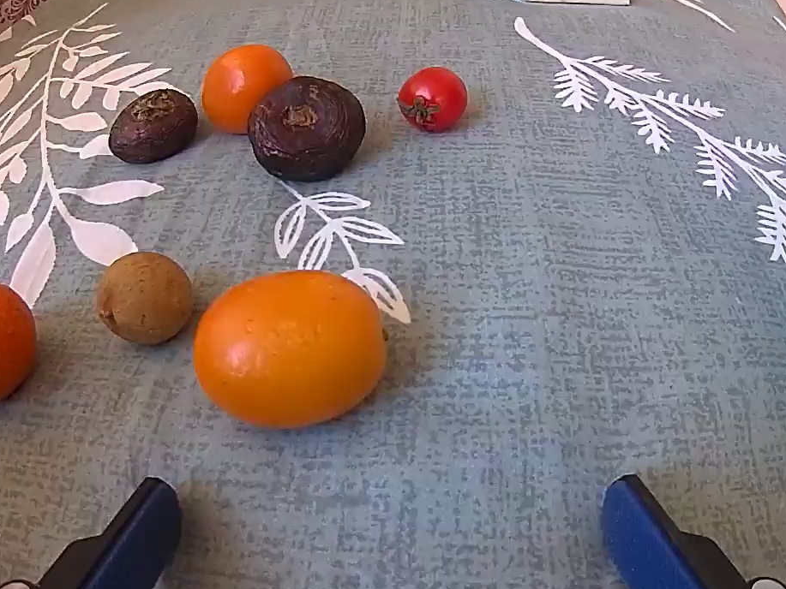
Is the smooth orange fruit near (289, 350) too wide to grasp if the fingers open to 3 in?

no

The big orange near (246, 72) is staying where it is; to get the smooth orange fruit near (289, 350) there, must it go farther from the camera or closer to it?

farther

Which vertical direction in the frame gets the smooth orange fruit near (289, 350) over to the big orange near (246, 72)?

up

